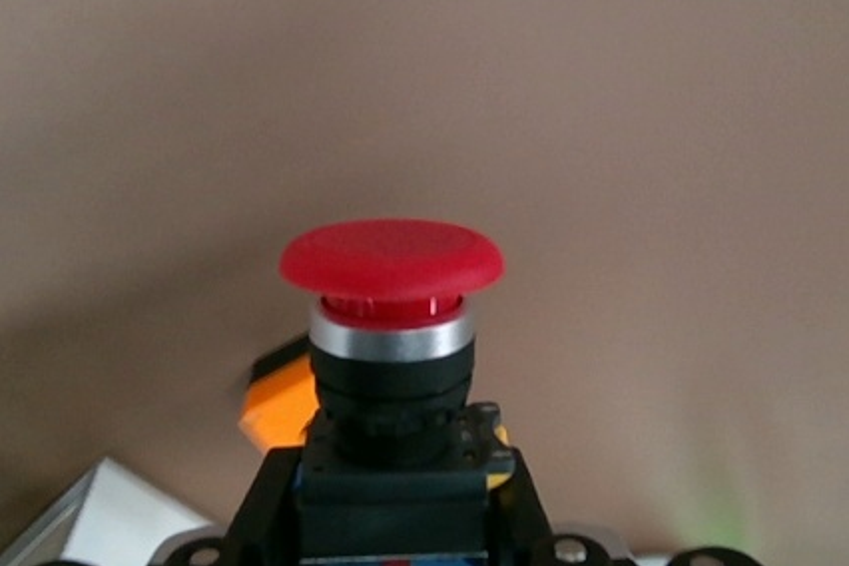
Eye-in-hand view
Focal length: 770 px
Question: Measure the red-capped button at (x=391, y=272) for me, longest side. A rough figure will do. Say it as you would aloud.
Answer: Thirty-eight millimetres.

